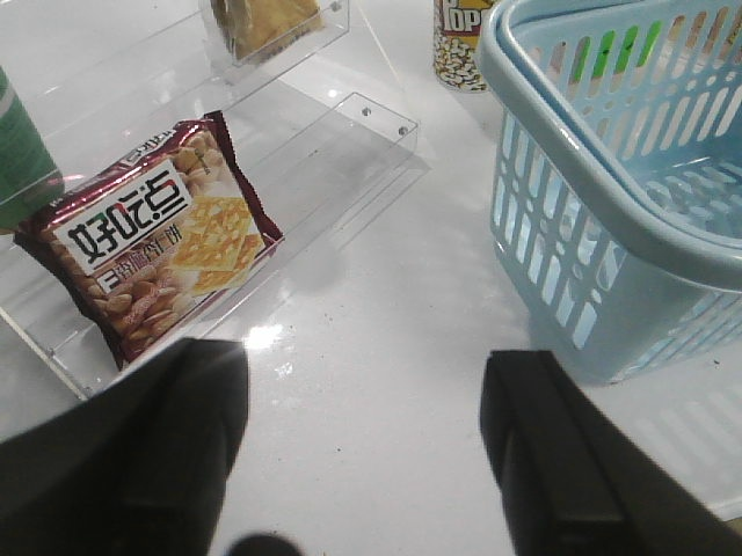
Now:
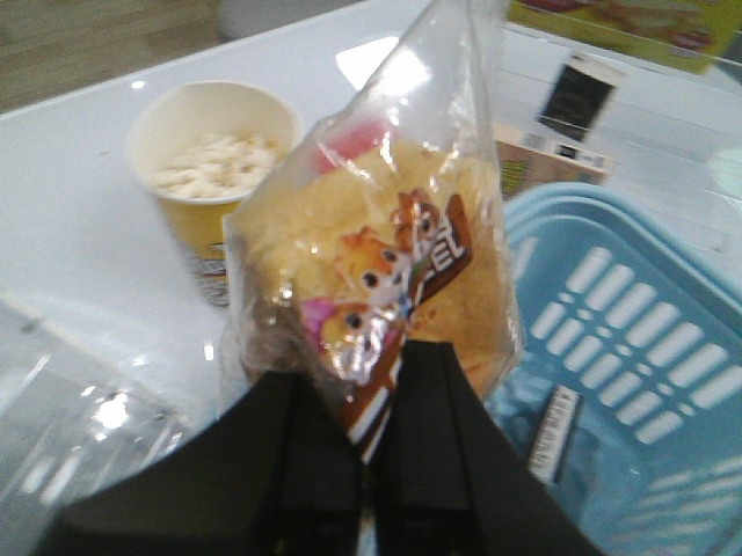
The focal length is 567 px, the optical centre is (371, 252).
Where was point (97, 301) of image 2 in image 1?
[352, 68]
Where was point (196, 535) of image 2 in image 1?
on the gripper
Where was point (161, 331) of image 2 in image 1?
[399, 95]
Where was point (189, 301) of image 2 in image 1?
[424, 81]
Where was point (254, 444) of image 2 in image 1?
on the gripper
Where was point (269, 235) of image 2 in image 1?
out of view
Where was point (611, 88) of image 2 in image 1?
out of view
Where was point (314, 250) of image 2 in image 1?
out of view
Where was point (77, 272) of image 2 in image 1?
[339, 48]
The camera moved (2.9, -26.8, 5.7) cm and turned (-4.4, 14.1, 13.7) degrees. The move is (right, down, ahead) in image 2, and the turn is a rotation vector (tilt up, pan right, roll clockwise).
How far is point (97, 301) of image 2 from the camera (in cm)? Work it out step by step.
Same point in image 1: (352, 68)
Lens distortion: small
Without the rotation = (352, 68) rotated by (4.4, -14.1, -13.7) degrees = (154, 36)
Parallax in y = 36 - 301 = -265 px
Pixels from centre = 36 - 252 = -216 px
Depth = (focal length * move down - pixels from centre * move ahead) / parallax = (567 * (-26.8) - (-216) * 5.7) / (-265) = (-15195.6 - (-1231.2)) / (-265) = -13964.4 / (-265) = 52.7 cm
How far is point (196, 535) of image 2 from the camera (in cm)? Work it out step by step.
Same point in image 1: it moves with the camera, so can't triangulate
Depth ≈ 5.9 cm
